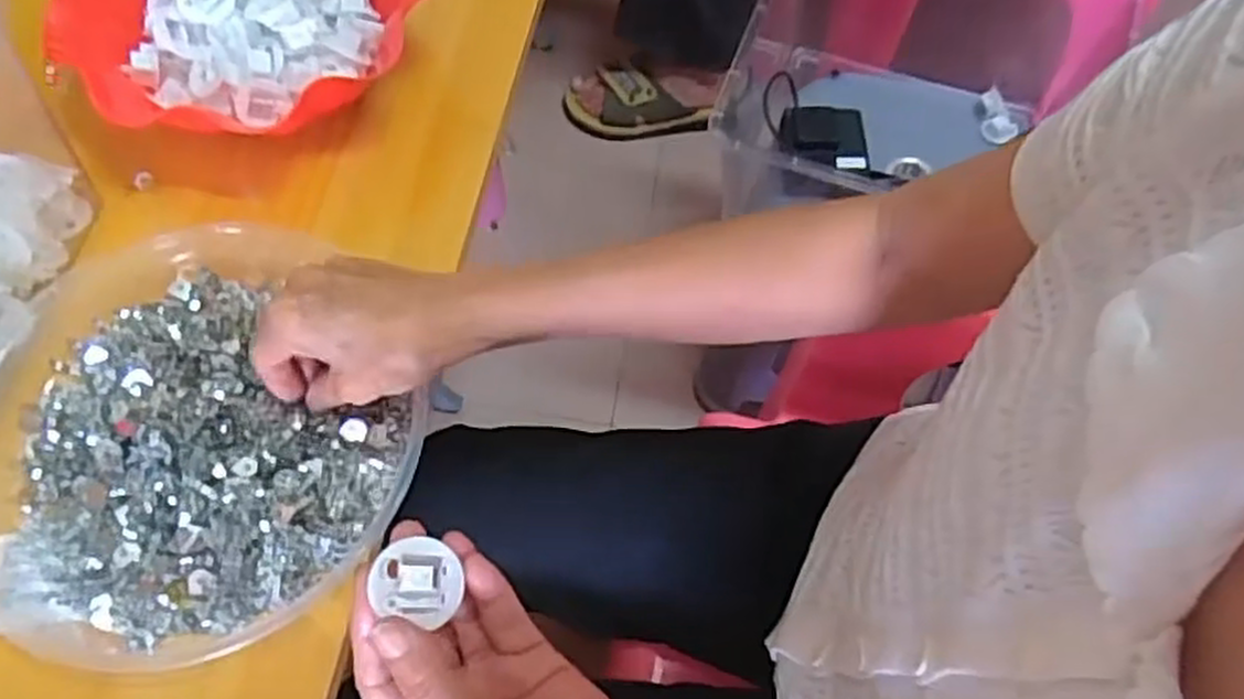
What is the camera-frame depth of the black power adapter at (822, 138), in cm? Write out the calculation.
Opposite edges: (777, 134), (867, 143)
Physical size across the view ≈ 8.0 cm
Apparent size = √((867 − 777)² + (143 − 134)²) = 90 px
Focal length ≈ 860 px
Distance = focal length × physical size / apparent size = 860 × 8.0 / 90 = 76.4 cm
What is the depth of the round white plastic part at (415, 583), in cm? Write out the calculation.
Opposite edges: (367, 583), (465, 583)
Physical size across the view ≈ 3.5 cm
Apparent size = 465 − 367 = 98 px
Distance = focal length × physical size / apparent size = 860 × 3.5 / 98 = 30.7 cm
